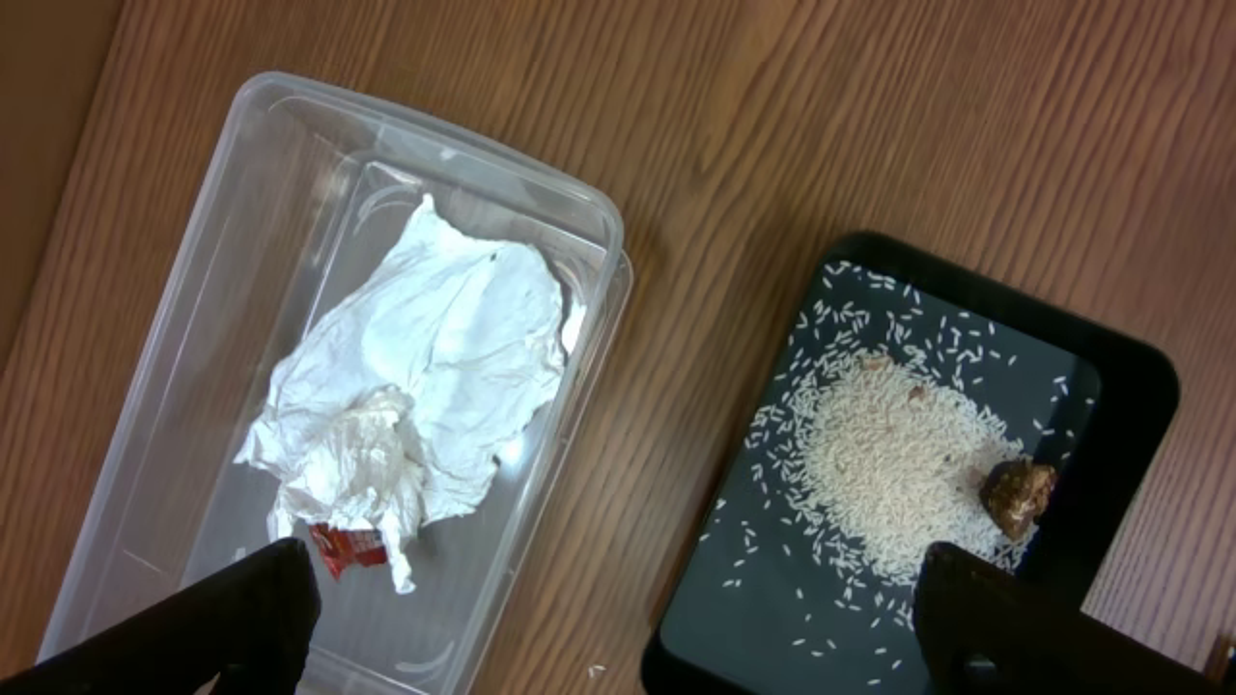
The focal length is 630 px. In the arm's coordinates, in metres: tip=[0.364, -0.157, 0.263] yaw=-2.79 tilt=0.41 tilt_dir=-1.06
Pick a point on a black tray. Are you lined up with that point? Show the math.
Black tray: pixel (723, 647)
Where the gripper would land: (646, 394)
Offset right in the picture ≈ 0.046 m
Offset up in the picture ≈ -0.147 m
Picture right, in the arm's axes = (cos(yaw), sin(yaw)) = (cos(-2.79), sin(-2.79)) = (-0.939, -0.344)
Picture up, in the arm's axes = (-sin(yaw), cos(yaw)) = (0.344, -0.939)
Move = offset right · picture right + offset up · picture up = 0.046 · (-0.939, -0.344) + (-0.147) · (0.344, -0.939) = (-0.094, 0.122) m
Target = tip + move = (0.364, -0.157) + (-0.094, 0.122) = (0.270, -0.035) m
Distance to move = √((-0.094)² + 0.122²) = 0.154 m
Lined up (within 0.02 m)? 0.154 ≥ 0.02, so no
